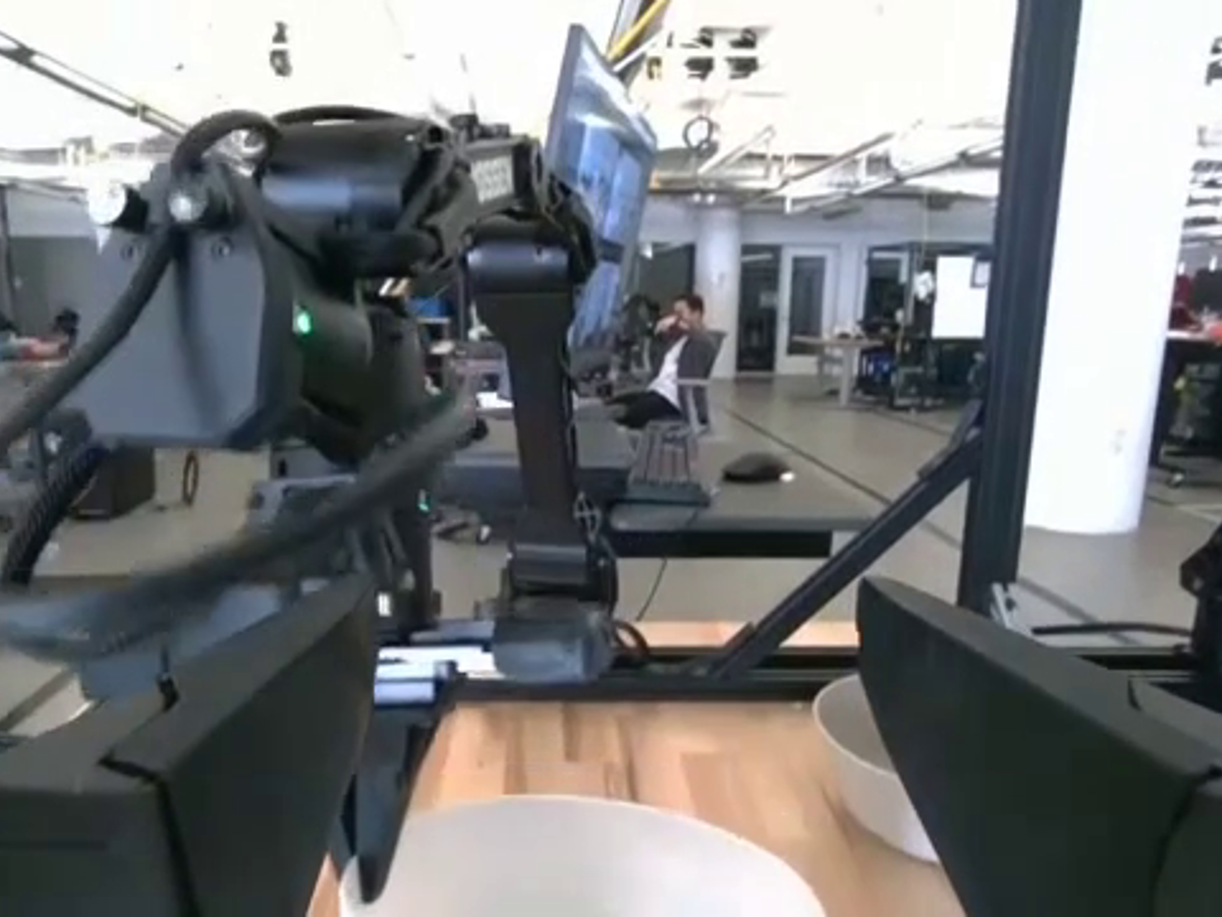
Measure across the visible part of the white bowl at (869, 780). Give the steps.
True size ≈ 11.2 cm
Edge pixels: (827, 685), (898, 849)
Size in the image = √((898 − 827)² + (849 − 685)²) = 179 px
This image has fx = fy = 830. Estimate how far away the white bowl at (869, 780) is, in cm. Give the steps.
Distance from the camera = focal length × true size / size in the image = 830 × 11.2 / 179 = 51.9 cm
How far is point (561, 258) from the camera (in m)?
0.526
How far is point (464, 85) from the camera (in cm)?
443.5
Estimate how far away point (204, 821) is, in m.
0.064
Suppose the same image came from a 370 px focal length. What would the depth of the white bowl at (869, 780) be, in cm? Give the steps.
Distance from the camera = focal length × true size / size in the image = 370 × 11.2 / 179 = 23.2 cm
